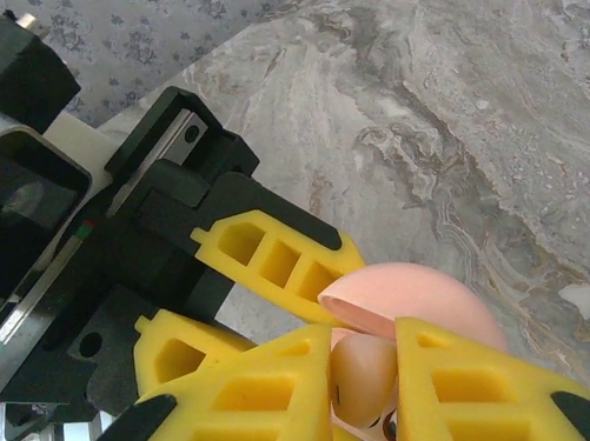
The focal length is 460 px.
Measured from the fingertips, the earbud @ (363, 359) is 5 millimeters away.
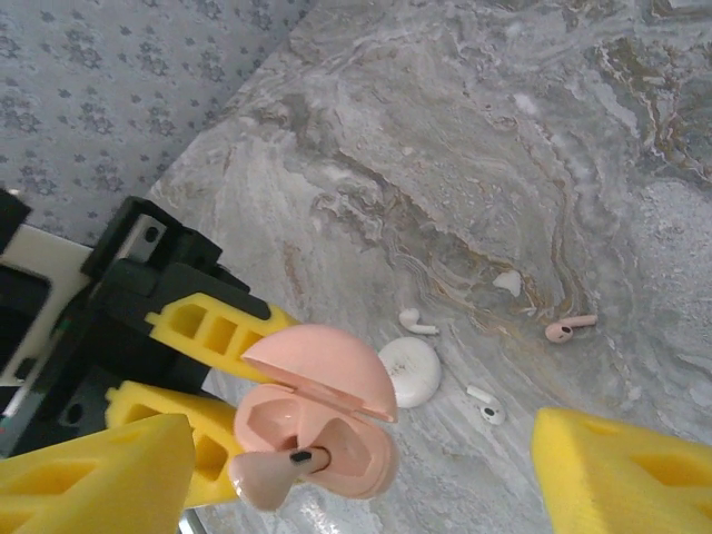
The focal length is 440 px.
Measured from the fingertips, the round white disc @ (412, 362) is 214 millimeters away.
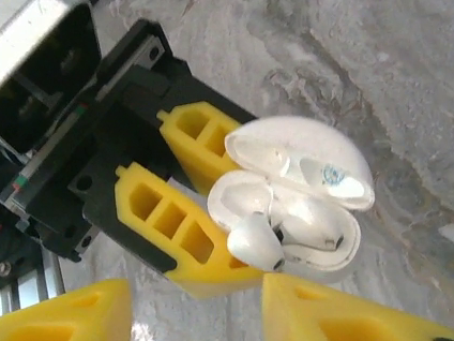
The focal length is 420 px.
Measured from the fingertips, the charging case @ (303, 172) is 52 millimeters away.
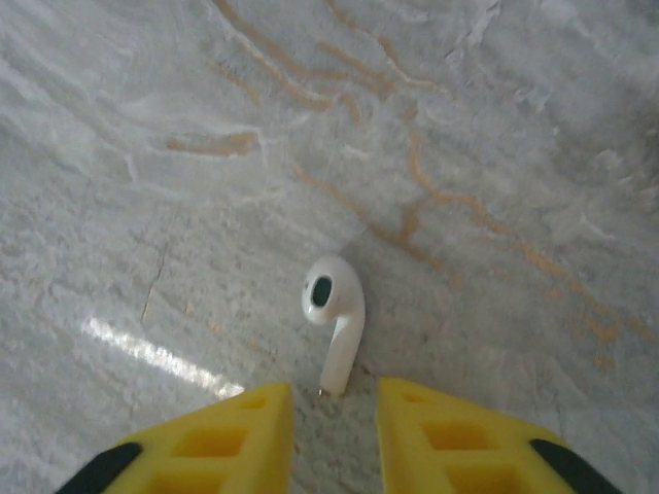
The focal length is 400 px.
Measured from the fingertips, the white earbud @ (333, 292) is 26 millimeters away.
